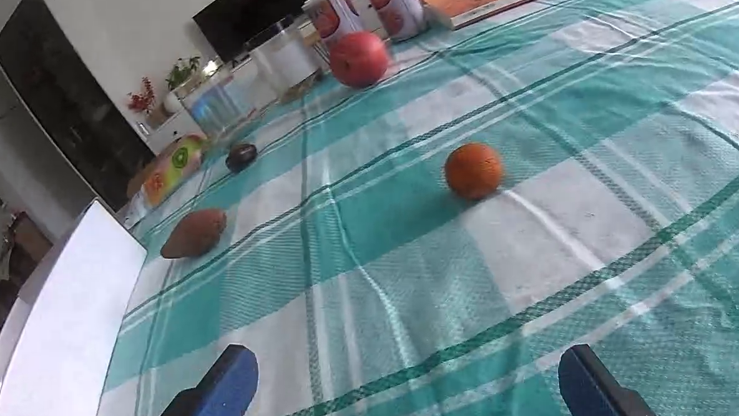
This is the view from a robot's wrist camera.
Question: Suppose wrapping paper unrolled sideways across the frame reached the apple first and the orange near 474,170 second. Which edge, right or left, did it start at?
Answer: left

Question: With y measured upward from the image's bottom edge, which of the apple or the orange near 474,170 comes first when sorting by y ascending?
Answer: the orange

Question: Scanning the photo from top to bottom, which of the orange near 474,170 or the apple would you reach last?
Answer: the orange

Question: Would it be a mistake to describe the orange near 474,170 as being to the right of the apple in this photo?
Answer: no

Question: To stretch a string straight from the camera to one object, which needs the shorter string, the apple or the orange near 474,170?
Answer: the orange

